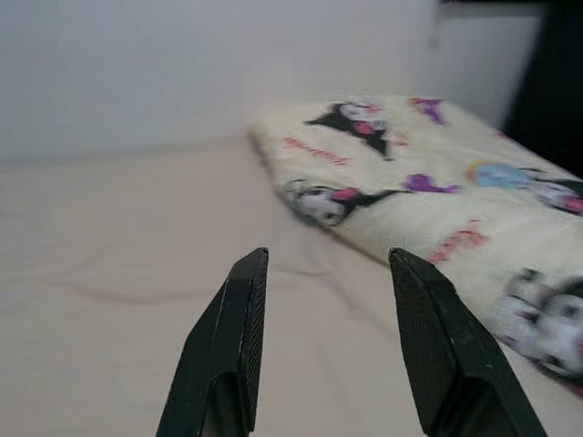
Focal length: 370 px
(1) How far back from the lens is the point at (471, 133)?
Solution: 94.9 centimetres
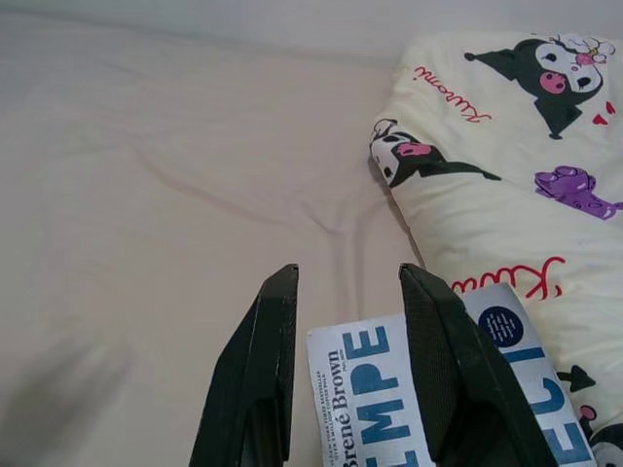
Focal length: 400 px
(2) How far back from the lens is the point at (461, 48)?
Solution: 68.3 centimetres
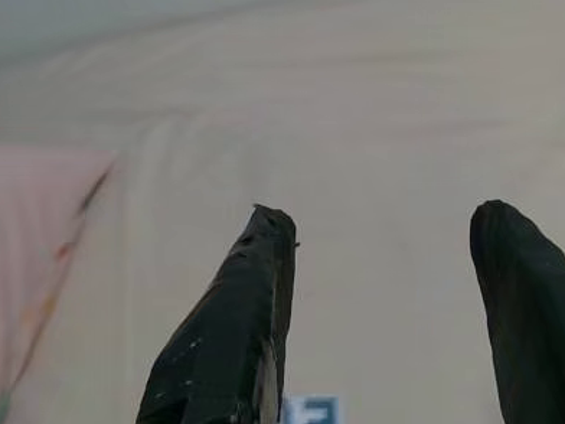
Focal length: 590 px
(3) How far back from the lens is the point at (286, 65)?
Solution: 77.4 centimetres
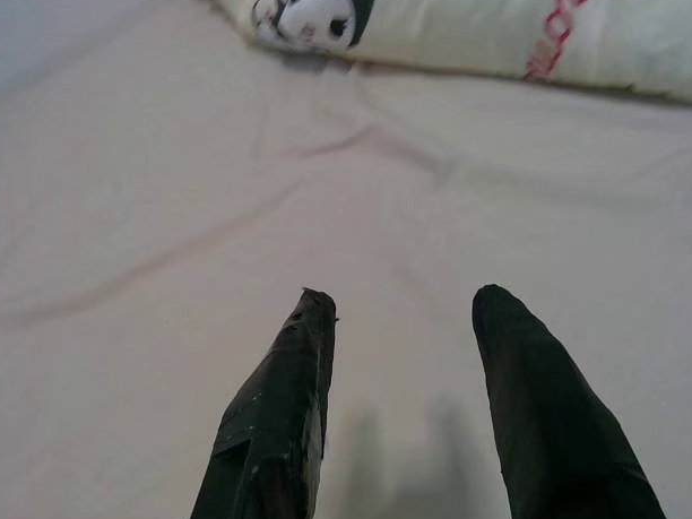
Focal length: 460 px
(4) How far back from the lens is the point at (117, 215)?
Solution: 43.1 centimetres
